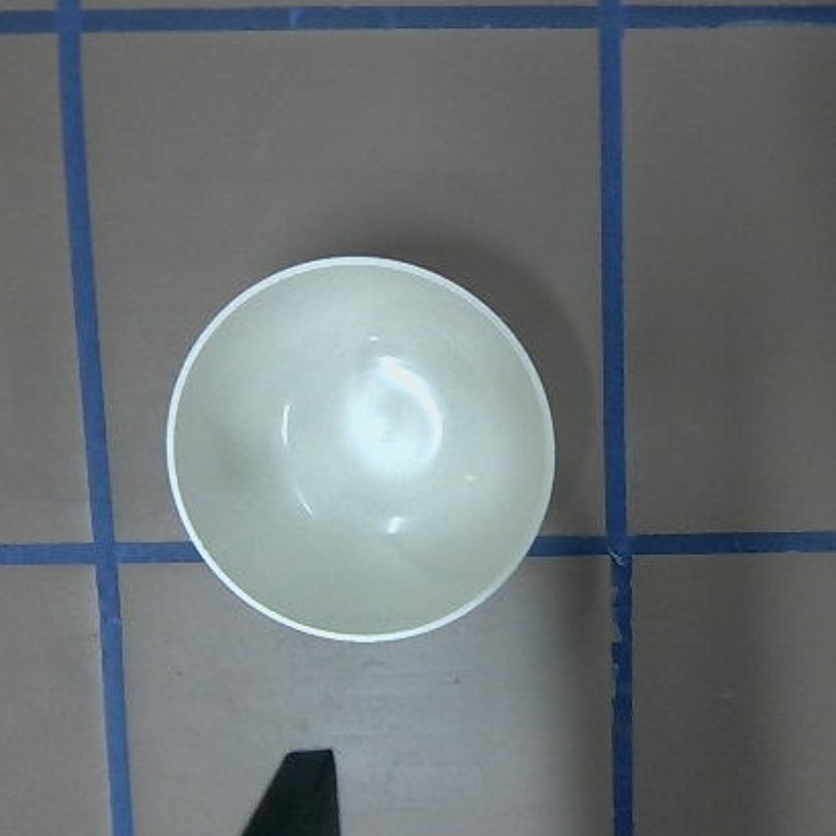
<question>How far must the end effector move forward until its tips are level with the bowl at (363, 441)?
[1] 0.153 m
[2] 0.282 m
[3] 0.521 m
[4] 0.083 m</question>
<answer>2</answer>
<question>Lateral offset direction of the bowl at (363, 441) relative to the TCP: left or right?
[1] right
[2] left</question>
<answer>2</answer>
